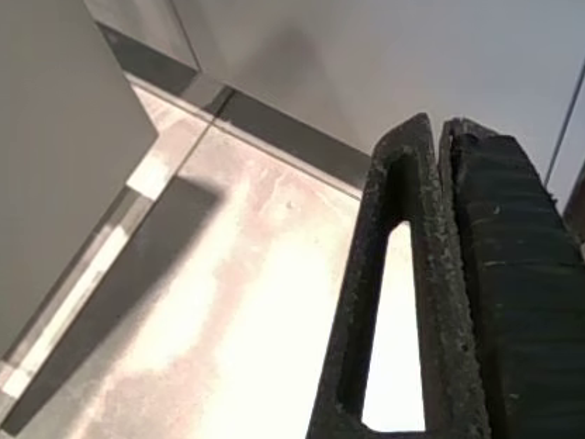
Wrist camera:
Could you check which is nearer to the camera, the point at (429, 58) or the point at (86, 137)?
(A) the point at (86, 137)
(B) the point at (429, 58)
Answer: B
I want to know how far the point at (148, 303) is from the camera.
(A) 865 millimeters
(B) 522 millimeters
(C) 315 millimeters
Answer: A
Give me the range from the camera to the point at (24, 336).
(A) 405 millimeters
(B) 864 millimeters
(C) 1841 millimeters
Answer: B
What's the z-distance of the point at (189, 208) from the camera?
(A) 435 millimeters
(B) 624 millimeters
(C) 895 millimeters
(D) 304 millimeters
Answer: C
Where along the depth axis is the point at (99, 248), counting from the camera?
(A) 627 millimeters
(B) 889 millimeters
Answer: B
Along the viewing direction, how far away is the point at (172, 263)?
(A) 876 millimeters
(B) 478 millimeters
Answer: A
